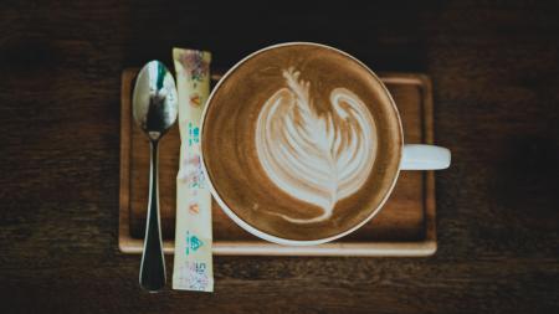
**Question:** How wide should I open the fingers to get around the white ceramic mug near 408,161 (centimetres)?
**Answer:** 10.1 cm

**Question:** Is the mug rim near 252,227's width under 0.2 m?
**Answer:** yes

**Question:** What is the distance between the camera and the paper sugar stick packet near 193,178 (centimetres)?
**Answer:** 42.6 cm

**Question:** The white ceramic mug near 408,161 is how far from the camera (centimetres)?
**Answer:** 40.7 cm

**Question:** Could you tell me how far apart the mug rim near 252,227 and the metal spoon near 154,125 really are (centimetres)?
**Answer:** 8.6 cm

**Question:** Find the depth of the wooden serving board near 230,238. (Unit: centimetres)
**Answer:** 42.6 cm

